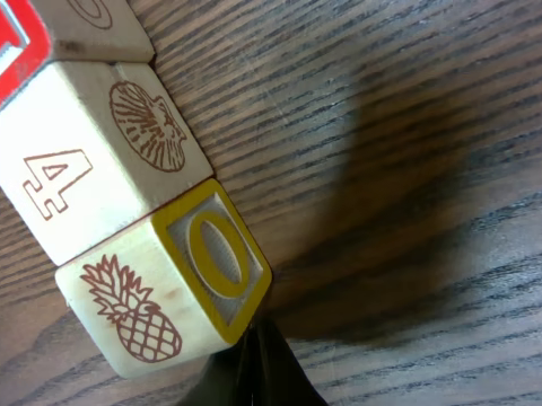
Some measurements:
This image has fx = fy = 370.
Q1. Tell me the distance from the camera to the surface at (417, 76).
A1. 7.4 cm

Q2. distance camera the surface at (379, 21)
A2. 7.2 cm

Q3. Tell me how far into the scene the surface at (344, 181) sits, measured from the camera.
A3. 8.4 cm

Q4. How far into the scene is the surface at (438, 319), counting from the camera?
A4. 8.8 cm

Q5. How far does the camera sit from the surface at (401, 243)?
A5. 8.5 cm

Q6. How far into the scene is the surface at (162, 76), counting from the camera?
A6. 8.7 cm

Q7. What is the depth value of the surface at (396, 386)?
A7. 9.6 cm

